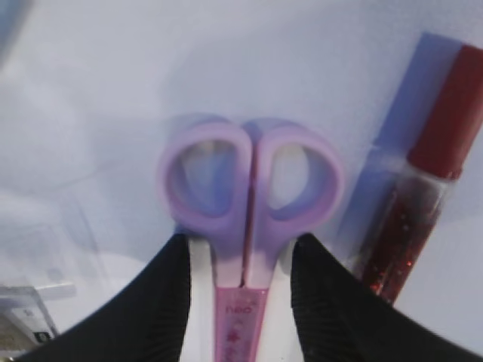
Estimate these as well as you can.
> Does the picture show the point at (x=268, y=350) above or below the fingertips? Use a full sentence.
In the picture, the point at (x=268, y=350) is below the fingertips.
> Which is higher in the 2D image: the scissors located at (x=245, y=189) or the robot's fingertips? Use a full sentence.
The scissors located at (x=245, y=189) is higher in the 2D image.
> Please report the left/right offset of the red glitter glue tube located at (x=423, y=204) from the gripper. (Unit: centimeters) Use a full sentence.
The TCP must translate sideways to align with the red glitter glue tube located at (x=423, y=204), by 5.0 cm right.
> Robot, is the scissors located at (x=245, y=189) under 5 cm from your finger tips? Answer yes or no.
yes
